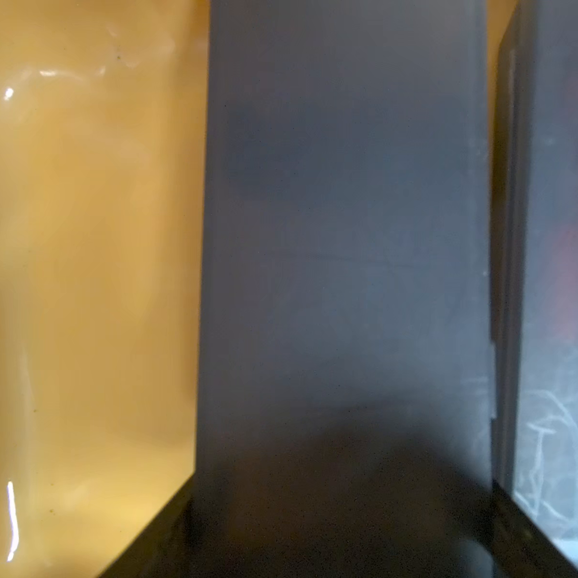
Input: In the wrist cam, what up/down offset separates the end effector's pointing axis from the black case seen at (339, 250) (centimeters)? Round it.
Output: Up 6 cm.
Input: camera to the black case seen at (339, 250) distance pls
I need it in centimeters. Round it.
Output: 8 cm.
